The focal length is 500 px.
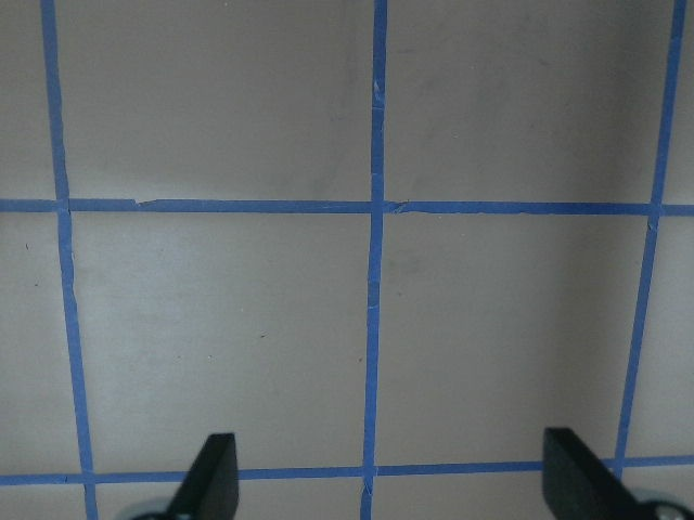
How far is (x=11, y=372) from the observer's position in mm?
417

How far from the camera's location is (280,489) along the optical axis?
458 mm

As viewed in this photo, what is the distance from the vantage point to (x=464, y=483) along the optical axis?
471 millimetres

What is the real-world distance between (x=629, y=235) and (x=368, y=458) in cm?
30.3

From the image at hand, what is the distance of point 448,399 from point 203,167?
0.950 ft

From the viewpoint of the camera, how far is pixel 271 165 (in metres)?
0.400

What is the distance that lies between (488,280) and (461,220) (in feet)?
0.190

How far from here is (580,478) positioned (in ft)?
0.394

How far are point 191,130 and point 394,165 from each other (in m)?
0.161

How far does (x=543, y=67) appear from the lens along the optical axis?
40.1cm

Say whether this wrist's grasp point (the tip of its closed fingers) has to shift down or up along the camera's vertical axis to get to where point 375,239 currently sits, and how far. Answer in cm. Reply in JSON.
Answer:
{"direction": "up", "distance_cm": 7.4}

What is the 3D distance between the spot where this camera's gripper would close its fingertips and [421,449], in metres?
0.326

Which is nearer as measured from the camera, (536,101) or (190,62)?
(190,62)

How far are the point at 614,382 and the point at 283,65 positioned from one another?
0.401 meters

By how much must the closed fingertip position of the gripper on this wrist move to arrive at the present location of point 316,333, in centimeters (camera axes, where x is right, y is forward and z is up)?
(-4.0, 27.1, -0.5)

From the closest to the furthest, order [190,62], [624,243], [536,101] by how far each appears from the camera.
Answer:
[190,62] → [536,101] → [624,243]

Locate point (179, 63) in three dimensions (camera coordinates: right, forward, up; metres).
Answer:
(-0.128, 0.380, 0.148)

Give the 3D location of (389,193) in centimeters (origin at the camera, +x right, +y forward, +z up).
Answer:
(3.3, 41.2, 5.5)

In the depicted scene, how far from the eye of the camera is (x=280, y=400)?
441mm

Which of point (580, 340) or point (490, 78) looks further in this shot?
point (580, 340)

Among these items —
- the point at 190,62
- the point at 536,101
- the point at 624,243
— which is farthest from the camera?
the point at 624,243

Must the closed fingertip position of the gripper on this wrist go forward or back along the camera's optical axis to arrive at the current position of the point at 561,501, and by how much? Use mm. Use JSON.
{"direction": "back", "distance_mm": 28}

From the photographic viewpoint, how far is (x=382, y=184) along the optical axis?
410 millimetres

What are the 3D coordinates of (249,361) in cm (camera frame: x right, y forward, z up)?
(-8.5, 43.1, -8.7)

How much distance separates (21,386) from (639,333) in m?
0.539

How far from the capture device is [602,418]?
0.469m

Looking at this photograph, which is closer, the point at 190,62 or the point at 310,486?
the point at 190,62
